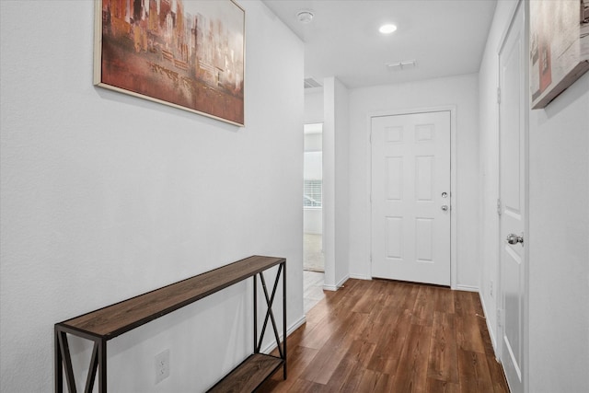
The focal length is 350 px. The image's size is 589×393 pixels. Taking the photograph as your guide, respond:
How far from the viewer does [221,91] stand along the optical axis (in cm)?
195

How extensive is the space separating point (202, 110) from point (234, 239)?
0.77m

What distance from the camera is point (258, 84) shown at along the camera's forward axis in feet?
7.74

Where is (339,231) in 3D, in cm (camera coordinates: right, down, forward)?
(52, 41, 411)

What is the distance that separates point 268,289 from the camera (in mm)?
2463

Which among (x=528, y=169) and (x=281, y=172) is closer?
(x=528, y=169)

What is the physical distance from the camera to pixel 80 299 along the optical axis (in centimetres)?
124

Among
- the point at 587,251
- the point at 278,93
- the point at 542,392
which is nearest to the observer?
the point at 587,251

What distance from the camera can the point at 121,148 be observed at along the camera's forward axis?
4.55ft

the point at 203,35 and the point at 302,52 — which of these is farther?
the point at 302,52

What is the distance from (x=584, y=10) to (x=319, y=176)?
283 inches

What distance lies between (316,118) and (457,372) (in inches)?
134

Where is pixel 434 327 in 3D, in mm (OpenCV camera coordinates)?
(1162, 1082, 2908)

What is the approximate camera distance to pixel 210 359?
1890mm

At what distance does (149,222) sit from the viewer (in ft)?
5.01

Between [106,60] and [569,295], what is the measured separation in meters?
1.71

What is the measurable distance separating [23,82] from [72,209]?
0.42 meters

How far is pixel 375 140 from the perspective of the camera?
14.4ft

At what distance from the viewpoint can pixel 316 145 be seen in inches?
311

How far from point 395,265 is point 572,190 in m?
3.47

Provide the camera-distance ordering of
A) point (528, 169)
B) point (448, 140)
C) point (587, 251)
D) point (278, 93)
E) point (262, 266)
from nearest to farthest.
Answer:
point (587, 251)
point (528, 169)
point (262, 266)
point (278, 93)
point (448, 140)

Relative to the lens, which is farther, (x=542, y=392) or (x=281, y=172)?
(x=281, y=172)

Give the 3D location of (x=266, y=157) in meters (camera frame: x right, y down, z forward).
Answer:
(-0.20, -0.27, 2.46)
